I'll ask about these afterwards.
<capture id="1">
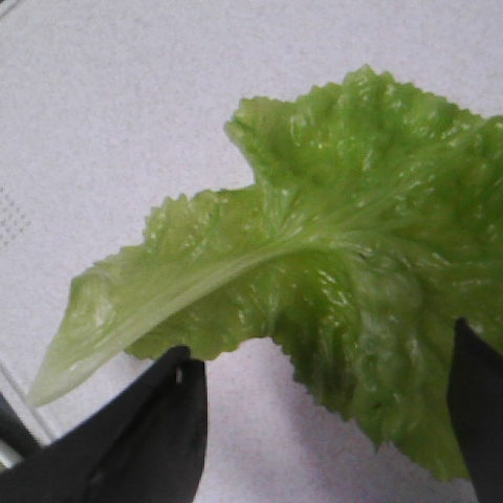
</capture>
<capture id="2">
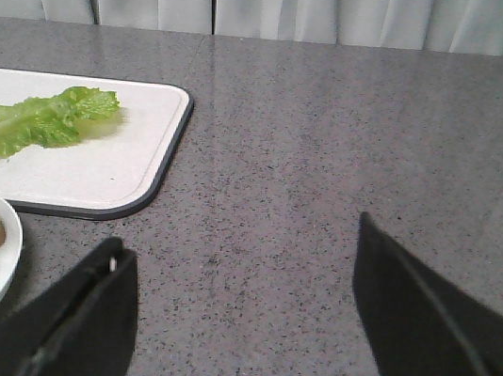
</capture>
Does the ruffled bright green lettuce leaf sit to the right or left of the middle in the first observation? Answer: right
